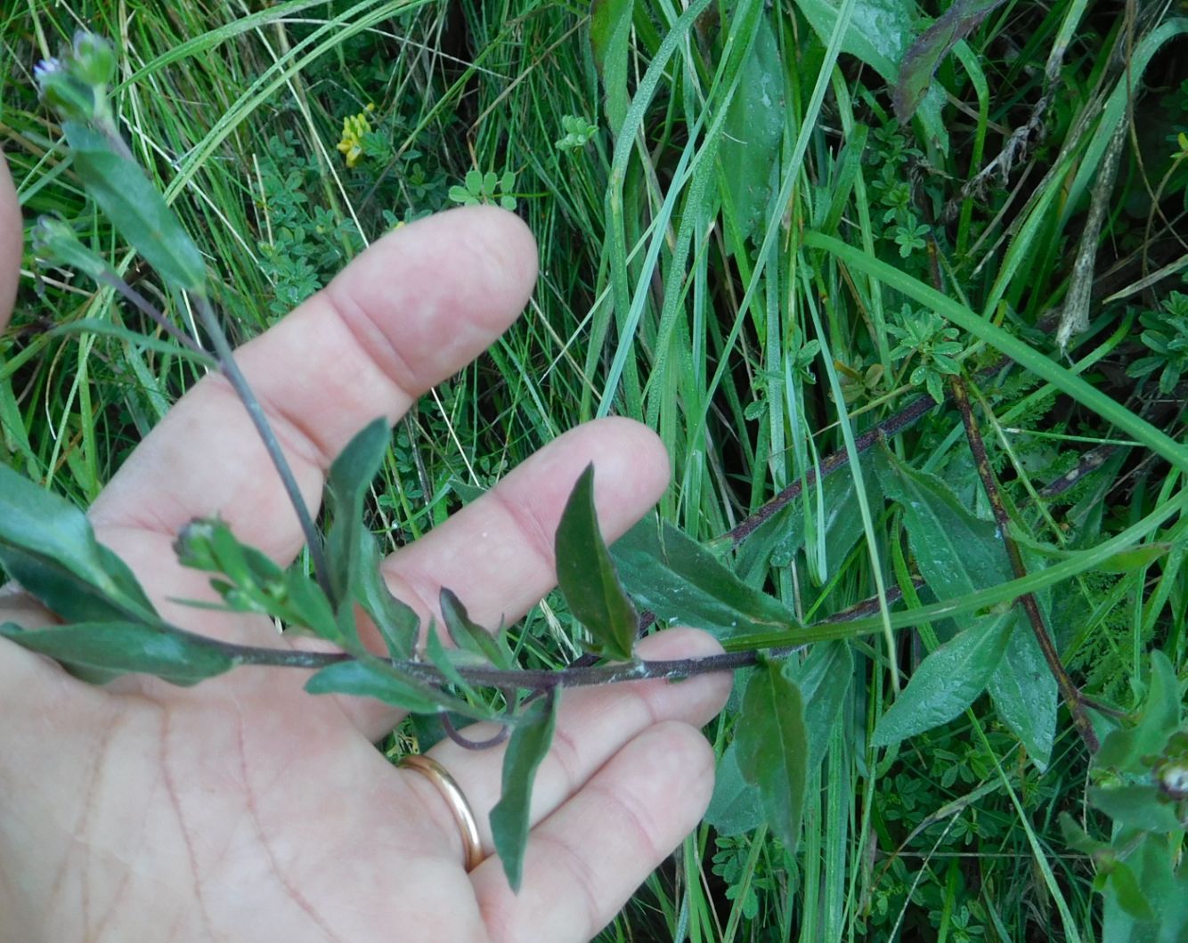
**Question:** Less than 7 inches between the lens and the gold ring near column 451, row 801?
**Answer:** no

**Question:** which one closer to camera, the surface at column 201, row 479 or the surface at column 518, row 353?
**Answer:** the surface at column 201, row 479

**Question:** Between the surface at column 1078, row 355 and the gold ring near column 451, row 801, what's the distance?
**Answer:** approx. 4.6 inches

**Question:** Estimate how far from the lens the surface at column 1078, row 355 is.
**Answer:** approx. 10.1 inches

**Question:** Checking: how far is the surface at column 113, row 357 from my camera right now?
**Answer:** approx. 11.1 inches

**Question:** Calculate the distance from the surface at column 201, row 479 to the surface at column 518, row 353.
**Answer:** approx. 2.7 inches

